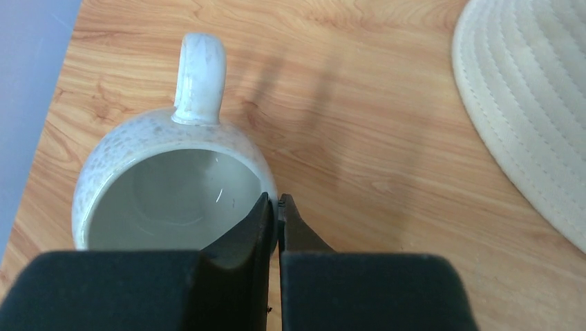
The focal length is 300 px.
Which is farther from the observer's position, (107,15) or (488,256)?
(107,15)

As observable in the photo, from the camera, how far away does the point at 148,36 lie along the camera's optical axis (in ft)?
0.91

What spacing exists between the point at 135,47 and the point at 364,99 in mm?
236

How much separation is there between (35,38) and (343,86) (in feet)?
1.26

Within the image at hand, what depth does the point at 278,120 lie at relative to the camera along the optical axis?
0.656ft

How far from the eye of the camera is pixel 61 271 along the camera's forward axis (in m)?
0.03

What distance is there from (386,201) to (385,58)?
8.2 cm

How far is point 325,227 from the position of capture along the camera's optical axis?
0.575ft

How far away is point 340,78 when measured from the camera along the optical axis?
183 millimetres

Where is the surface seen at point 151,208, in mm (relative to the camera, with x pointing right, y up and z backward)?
(-77, -25, -164)

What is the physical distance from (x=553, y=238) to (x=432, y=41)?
0.11 meters

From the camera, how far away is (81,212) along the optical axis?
11.7 cm

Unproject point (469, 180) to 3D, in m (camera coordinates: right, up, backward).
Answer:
(0.088, -0.008, -0.145)

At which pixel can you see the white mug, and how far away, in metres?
(173, 186), 0.171 metres

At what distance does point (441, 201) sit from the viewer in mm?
149

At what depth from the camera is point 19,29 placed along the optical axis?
0.34m

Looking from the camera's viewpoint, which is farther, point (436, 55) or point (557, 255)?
point (436, 55)

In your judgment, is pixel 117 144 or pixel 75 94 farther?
pixel 75 94
